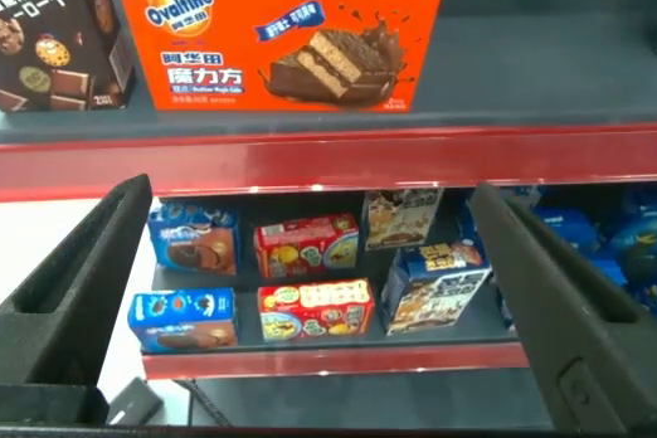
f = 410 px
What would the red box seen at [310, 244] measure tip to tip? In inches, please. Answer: 5.7 in
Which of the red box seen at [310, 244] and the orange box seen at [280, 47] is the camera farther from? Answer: the red box
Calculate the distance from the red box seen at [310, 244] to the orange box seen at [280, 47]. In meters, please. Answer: 0.374 m
